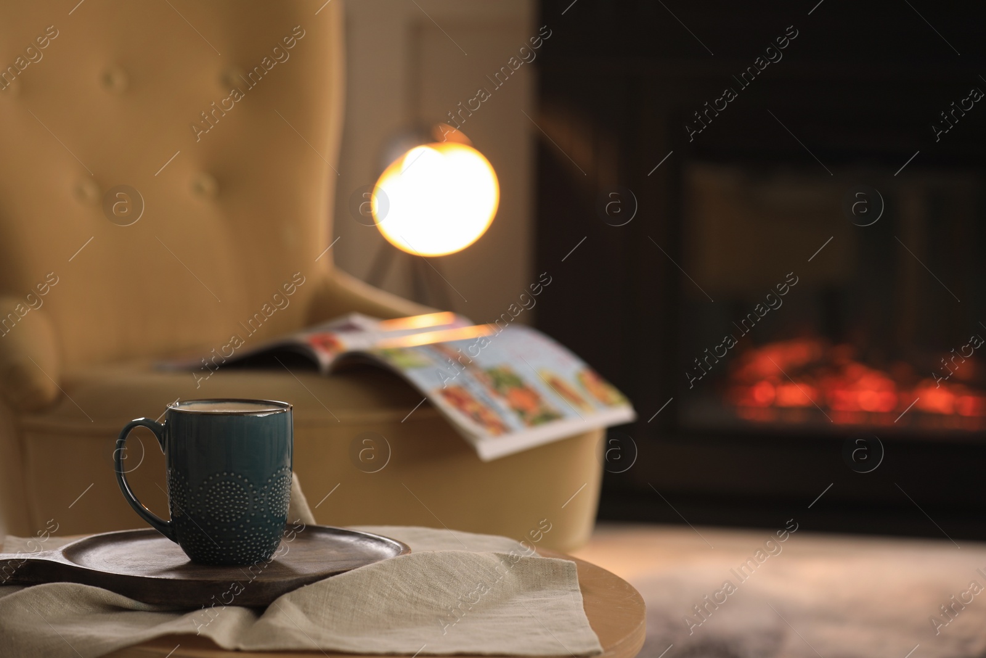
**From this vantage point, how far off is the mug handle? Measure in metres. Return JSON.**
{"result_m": 0.94}

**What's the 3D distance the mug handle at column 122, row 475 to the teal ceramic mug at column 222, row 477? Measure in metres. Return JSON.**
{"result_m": 0.07}

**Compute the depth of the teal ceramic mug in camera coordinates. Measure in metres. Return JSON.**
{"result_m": 0.91}

